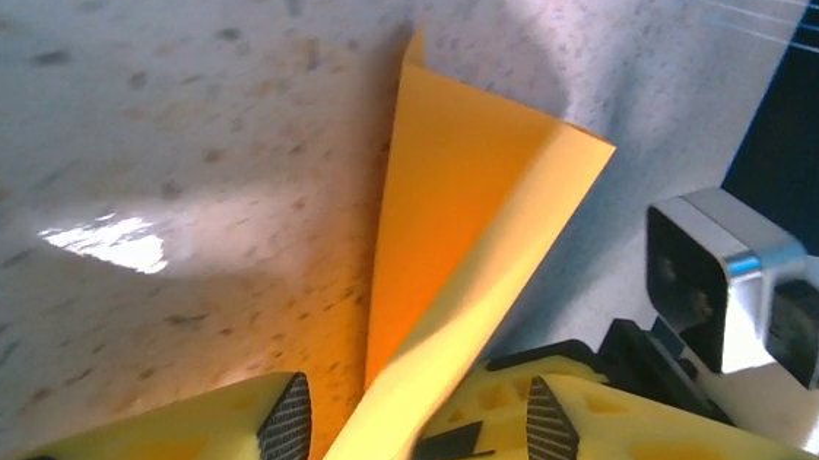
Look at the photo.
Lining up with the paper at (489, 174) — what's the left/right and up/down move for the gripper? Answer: 11 millimeters right, then 33 millimeters up
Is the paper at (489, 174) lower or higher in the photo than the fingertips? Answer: higher
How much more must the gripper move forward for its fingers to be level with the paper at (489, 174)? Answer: 17 millimeters
